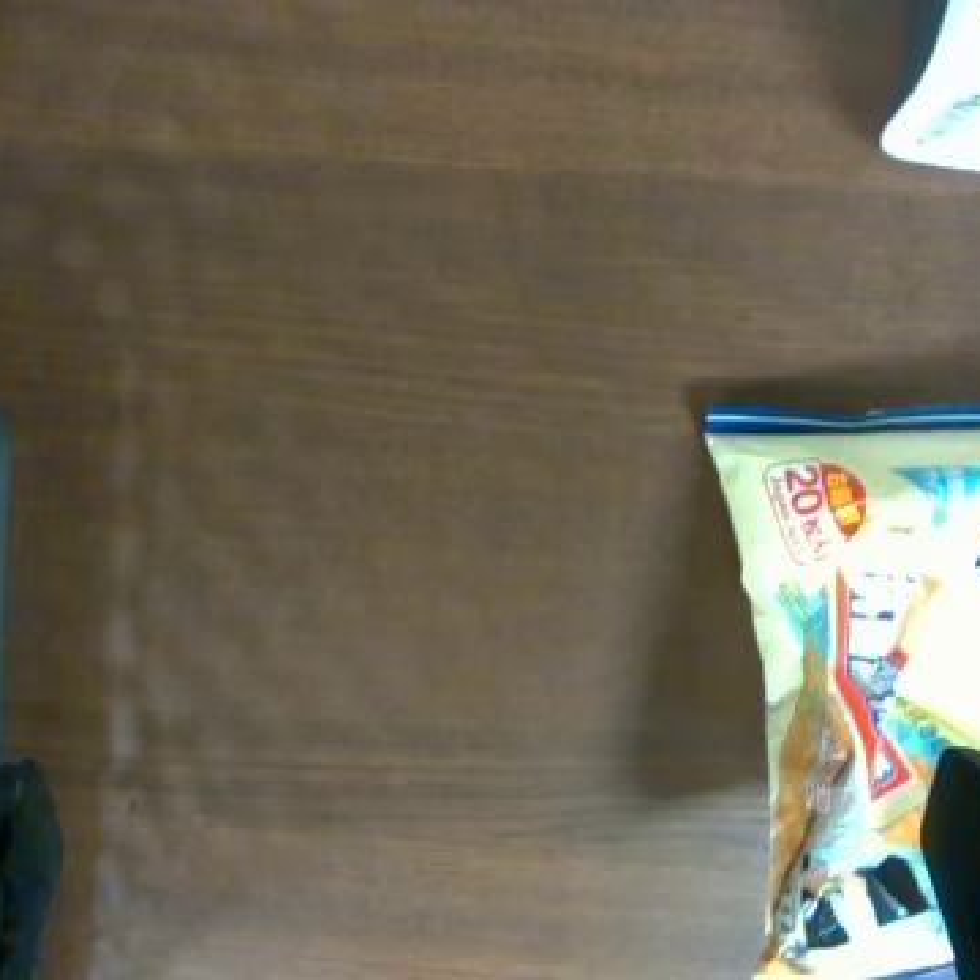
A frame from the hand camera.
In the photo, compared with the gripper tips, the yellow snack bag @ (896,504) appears higher.
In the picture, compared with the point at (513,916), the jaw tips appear higher.
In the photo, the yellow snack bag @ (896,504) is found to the right of the gripper.
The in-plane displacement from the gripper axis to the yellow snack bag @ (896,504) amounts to 15 cm right and 7 cm down.
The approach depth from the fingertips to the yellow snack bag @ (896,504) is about 22 cm.
